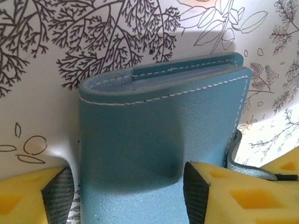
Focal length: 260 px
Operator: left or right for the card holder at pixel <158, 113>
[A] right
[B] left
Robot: [A]
